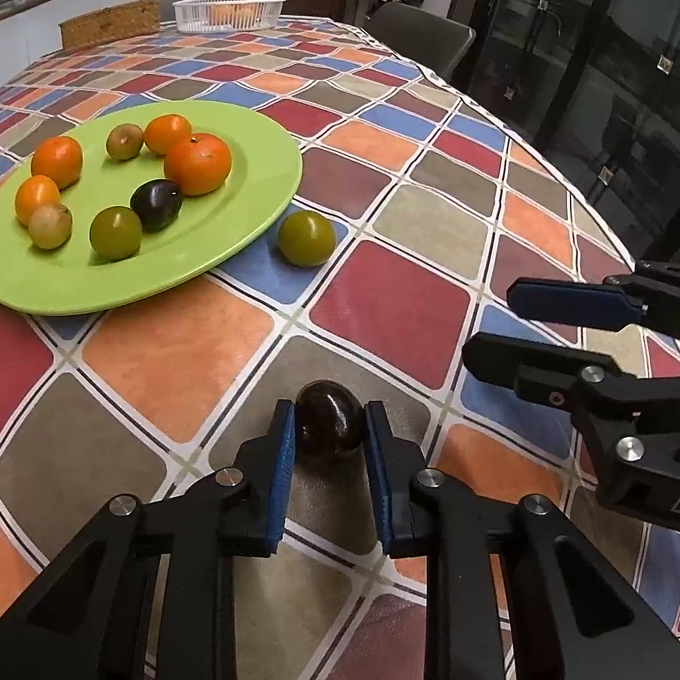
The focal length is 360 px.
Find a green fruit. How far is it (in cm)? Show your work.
Location: (305, 239)
Endpoints: (277, 238), (336, 238)
Size in the image = 336 − 277 = 59 px
Actual size ≈ 2.8 cm
Depth = focal length × actual size ÷ size in the image = 360 × 2.8 ÷ 59 = 17.1 cm
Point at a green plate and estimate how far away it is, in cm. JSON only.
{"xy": [64, 281], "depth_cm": 13.1}
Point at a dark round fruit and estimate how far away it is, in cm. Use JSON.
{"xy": [157, 200], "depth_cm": 15.8}
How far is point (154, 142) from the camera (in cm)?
19.7
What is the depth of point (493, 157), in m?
0.30
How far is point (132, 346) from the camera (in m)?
0.14
